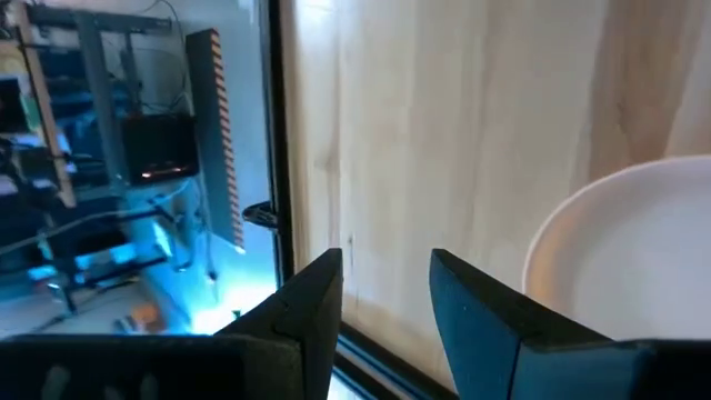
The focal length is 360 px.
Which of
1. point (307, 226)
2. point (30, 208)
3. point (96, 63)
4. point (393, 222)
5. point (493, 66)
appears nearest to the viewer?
point (493, 66)

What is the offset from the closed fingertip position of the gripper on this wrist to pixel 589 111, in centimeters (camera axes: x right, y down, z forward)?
(13.4, -7.6, 11.3)

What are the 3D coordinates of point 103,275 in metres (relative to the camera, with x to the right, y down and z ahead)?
(-2.671, 0.757, 3.743)

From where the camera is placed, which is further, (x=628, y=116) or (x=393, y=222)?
(x=393, y=222)

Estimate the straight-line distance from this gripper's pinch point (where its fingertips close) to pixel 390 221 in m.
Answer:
0.253

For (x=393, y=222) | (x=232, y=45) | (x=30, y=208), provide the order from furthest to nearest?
(x=30, y=208) > (x=232, y=45) > (x=393, y=222)

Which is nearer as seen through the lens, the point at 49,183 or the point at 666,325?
the point at 666,325

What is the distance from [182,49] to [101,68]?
1.898 feet

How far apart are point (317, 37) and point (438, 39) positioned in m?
0.149

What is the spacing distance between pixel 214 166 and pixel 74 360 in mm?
2824

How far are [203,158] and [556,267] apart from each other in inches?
111.98

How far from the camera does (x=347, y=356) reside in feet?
1.453

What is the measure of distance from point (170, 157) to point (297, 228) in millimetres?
2629

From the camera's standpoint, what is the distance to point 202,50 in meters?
2.383

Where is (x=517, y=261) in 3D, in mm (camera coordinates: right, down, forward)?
(123, 45, 278)

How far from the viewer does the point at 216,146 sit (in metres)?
2.557

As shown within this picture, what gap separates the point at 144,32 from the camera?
8.939 ft

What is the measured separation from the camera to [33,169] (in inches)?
98.19

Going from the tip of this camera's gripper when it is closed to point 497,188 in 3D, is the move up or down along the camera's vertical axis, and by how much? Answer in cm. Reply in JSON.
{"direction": "up", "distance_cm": 3.0}

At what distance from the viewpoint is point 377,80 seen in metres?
0.334

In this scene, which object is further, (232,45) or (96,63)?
(96,63)

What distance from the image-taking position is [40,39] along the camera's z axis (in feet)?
8.063

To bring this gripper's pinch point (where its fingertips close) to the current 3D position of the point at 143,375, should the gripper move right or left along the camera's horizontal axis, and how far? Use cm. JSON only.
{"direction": "left", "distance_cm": 3.1}

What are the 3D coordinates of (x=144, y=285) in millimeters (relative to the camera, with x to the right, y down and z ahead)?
(-2532, 975, 4243)

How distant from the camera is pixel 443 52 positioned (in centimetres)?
28.1

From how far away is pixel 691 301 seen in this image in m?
0.207

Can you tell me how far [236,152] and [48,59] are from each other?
1.550 metres
